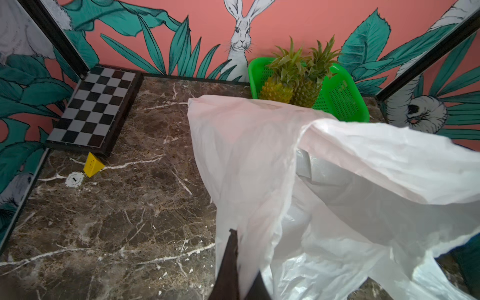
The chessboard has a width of 0.157m.
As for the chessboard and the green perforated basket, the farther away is the green perforated basket.
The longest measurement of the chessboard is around 0.274m.
